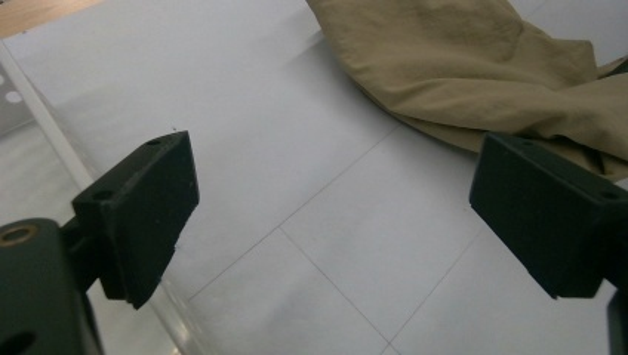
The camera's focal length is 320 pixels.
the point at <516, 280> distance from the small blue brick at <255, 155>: not found
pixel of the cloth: <476, 67>
